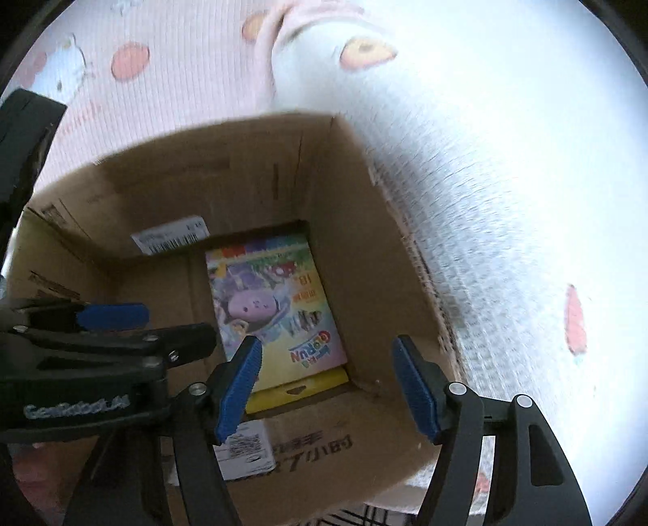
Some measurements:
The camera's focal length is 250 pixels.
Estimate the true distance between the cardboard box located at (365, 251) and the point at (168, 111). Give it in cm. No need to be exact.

30cm

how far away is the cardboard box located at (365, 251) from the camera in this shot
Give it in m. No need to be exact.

0.18m

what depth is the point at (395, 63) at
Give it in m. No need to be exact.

0.15m

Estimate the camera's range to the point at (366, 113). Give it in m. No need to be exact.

0.18m

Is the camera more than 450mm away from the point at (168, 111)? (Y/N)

N

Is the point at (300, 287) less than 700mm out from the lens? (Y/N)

Y

